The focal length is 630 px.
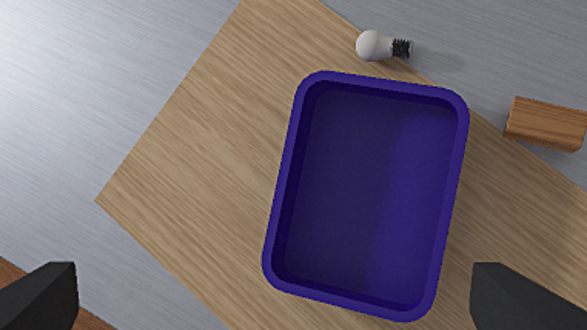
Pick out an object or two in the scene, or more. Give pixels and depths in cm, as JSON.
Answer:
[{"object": "block", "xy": [546, 124], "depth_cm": 39.9}, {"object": "bulb", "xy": [381, 47], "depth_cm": 44.2}, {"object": "tray", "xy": [365, 193], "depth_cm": 45.4}]

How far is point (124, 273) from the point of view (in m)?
0.503

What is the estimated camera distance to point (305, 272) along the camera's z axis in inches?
18.12

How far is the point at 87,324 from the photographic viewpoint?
1344 millimetres

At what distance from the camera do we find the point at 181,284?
0.490 meters

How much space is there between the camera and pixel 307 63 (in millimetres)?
475

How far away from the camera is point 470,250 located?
436mm

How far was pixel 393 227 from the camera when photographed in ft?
1.467

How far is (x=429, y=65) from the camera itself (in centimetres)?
45.5
